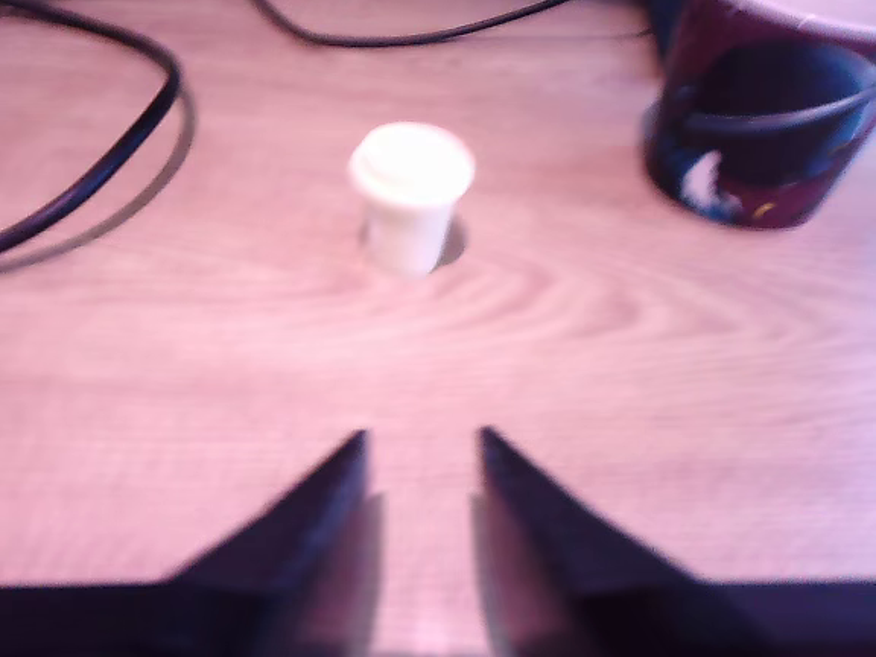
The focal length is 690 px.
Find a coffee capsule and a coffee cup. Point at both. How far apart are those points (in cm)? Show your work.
Coffee capsule: pixel (411, 196), depth ≈ 20.3 cm
Coffee cup: pixel (765, 78), depth ≈ 22.2 cm
Offset across the image ≈ 12.0 cm
Depth offset = 22.2 - 20.3 = 1.9 cm
Straight-line distance = sqrt(offset across the image^2 + depth offset^2) = sqrt(12.0^2 + 1.9^2) = 12.1 cm
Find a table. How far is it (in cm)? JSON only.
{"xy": [631, 384], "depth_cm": 20.5}
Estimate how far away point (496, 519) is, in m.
0.110
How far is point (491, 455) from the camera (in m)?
0.116
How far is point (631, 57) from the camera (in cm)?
36.4
